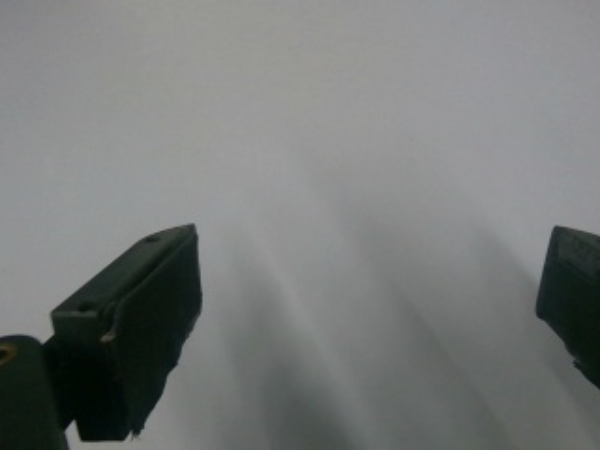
From the camera, the surface at (87, 141) is more distant than the surface at (518, 220) by 1.3 in.
By my estimate, the surface at (344, 246) is 5.8 in from the camera.
From the surface at (87, 141) to the surface at (75, 220) it is 1.6 in.
The estimated depth of the surface at (477, 105) from the camera is 7.0 in.
The surface at (75, 220) is more remote from the camera than the surface at (113, 304) by 3.7 in.
Measured from the camera, the surface at (304, 59) is 7.8 in away.
